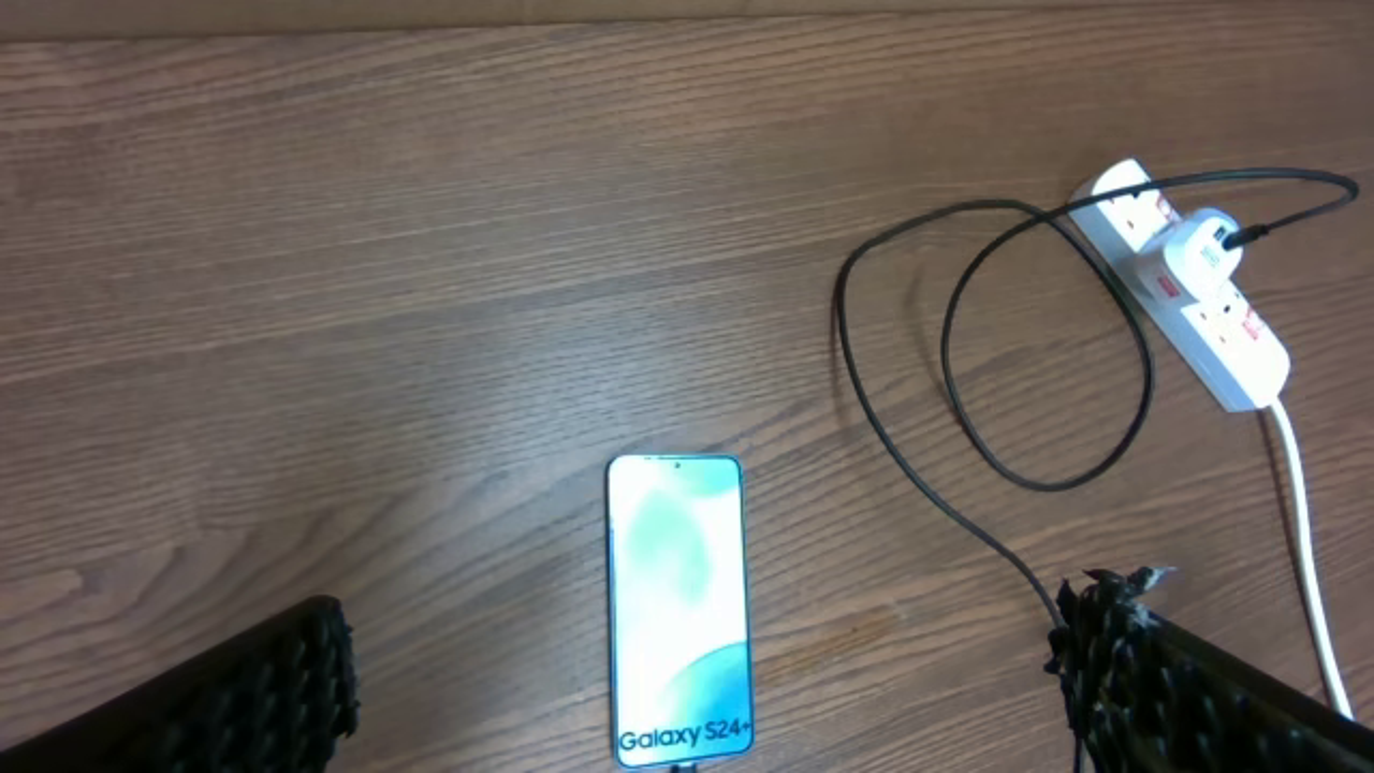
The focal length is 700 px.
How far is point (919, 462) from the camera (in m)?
0.438
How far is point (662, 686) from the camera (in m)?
0.362
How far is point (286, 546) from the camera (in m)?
0.330
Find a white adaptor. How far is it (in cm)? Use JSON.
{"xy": [1162, 250], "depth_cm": 46.5}
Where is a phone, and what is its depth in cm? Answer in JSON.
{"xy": [675, 494], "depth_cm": 38.0}
